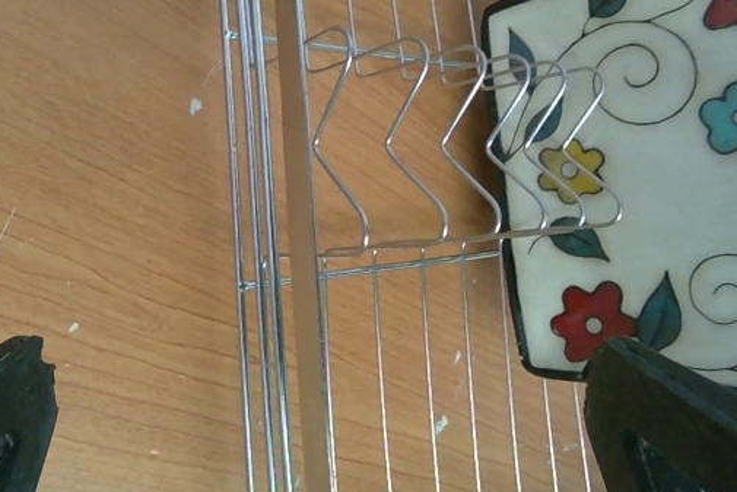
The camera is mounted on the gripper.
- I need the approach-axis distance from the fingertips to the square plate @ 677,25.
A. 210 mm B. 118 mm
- A. 210 mm
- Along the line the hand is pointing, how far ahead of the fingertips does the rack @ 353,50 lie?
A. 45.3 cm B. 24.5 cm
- B. 24.5 cm
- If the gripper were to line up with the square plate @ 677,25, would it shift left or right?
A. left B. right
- B. right
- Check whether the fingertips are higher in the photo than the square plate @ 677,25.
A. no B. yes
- A. no
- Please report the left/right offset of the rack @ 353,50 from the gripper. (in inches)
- Right: 0.7 in
